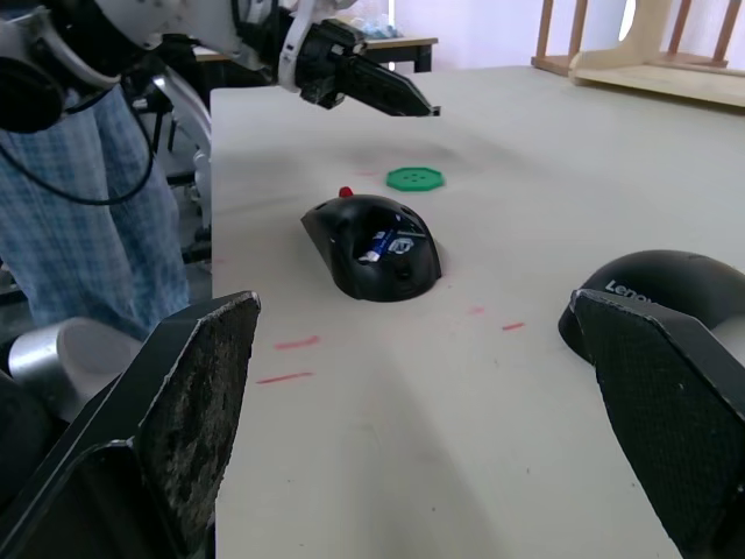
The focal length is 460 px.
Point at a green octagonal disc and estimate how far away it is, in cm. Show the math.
Location: (410, 179)
Endpoints: (387, 179), (444, 179)
Span in the image = 444 - 387 = 57 px
Real span ≈ 4.7 cm
Depth = focal length * real span / span in the image = 460 * 4.7 / 57 = 37.9 cm
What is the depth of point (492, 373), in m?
0.195
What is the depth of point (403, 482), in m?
0.152
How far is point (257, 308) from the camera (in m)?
0.104
